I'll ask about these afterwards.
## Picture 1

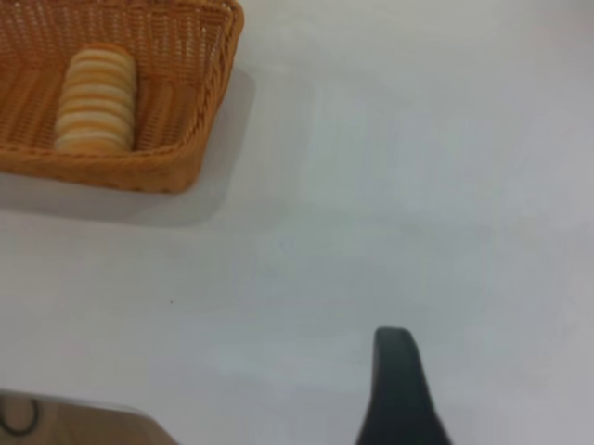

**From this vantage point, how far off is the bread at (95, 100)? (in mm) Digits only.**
508

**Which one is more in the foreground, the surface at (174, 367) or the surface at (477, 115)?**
surface at (174, 367)

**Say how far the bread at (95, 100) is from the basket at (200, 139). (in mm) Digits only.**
119

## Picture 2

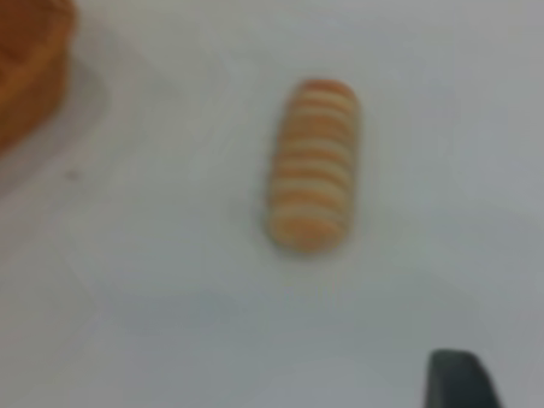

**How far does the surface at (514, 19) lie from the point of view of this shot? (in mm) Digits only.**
648

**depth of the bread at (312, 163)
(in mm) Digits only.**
513

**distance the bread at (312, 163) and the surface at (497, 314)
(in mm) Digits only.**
162

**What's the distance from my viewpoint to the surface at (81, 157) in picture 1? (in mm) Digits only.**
452

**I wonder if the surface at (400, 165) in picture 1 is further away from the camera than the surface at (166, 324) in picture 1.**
yes

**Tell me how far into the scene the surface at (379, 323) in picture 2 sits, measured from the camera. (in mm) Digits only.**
489

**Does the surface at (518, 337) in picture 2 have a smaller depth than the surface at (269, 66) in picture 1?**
yes

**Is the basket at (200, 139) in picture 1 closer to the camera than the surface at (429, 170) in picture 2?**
yes

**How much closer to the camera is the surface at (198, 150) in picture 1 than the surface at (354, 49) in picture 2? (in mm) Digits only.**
164

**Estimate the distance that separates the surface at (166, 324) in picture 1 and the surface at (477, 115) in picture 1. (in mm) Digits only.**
359

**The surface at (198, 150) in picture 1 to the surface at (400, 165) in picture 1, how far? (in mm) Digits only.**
191

